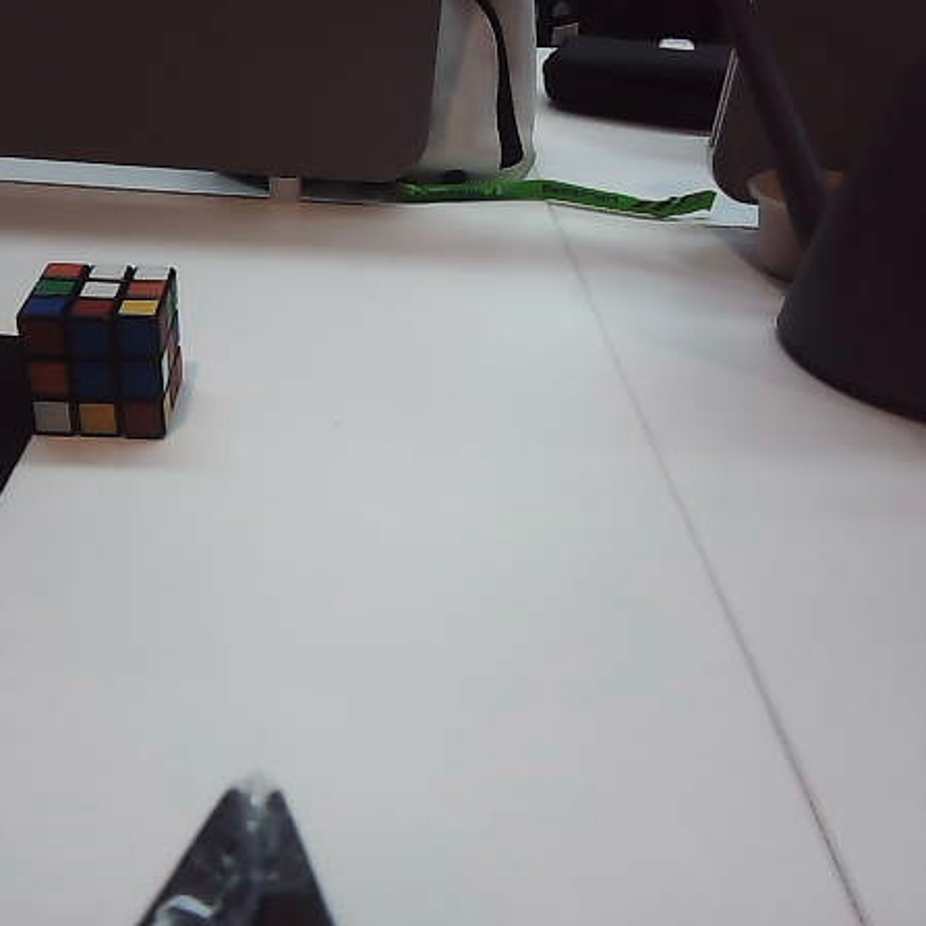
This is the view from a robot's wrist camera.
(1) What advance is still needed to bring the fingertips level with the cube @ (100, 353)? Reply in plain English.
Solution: Still 28.4 cm.
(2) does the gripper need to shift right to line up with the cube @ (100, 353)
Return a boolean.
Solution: false
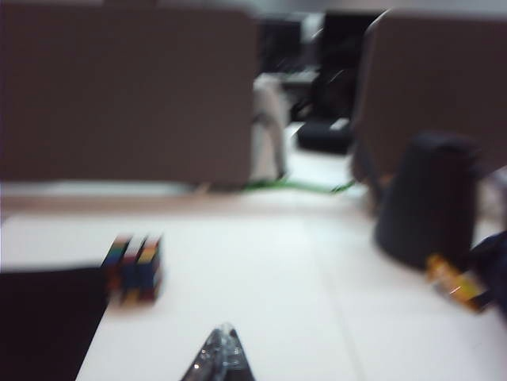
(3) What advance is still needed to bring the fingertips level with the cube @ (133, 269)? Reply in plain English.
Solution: Still 24.4 cm.
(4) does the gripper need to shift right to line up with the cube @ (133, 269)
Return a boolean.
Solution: false
